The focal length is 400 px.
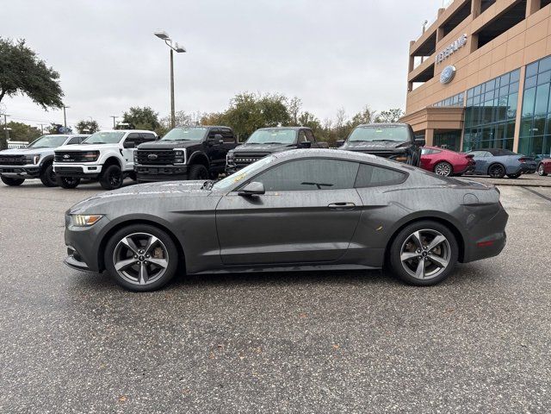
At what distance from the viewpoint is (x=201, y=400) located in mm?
2377

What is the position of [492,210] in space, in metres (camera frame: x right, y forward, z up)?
(2.34, 4.27, -0.03)

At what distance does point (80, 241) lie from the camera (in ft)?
13.0

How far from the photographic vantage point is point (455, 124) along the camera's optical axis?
1476 inches

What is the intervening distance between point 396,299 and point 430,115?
37533 millimetres

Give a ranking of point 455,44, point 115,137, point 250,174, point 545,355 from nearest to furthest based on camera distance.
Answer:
point 545,355, point 250,174, point 115,137, point 455,44

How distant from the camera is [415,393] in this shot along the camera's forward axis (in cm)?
244

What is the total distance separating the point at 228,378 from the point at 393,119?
243 feet

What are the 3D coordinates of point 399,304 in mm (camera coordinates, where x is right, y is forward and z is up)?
(1161, 3730, -919)

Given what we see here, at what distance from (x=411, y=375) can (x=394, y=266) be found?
1.66 metres

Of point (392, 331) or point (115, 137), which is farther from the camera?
point (115, 137)

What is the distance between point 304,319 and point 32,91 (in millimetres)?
37097

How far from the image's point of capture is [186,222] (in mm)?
3941

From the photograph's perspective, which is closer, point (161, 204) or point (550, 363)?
point (550, 363)

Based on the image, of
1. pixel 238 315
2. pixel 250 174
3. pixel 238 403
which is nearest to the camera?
pixel 238 403

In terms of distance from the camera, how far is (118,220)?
3910 mm

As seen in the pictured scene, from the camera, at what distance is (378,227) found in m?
4.08

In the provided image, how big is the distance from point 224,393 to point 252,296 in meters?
1.52

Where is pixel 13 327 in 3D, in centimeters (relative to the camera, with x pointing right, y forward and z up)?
(-218, 329, -100)

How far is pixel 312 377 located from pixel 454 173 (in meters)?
16.5

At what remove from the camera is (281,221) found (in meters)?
4.00

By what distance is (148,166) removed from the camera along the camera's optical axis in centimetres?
1199

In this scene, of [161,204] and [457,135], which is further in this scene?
[457,135]
